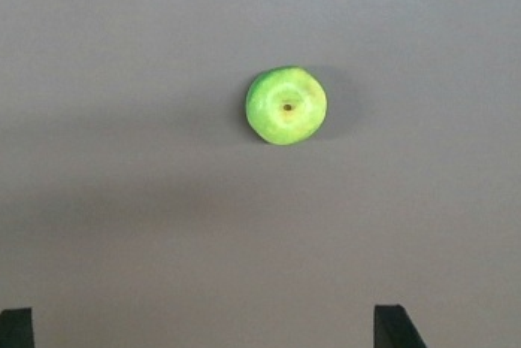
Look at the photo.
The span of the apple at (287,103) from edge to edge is 7.7 centimeters.
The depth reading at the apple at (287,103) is 56.2 centimeters.
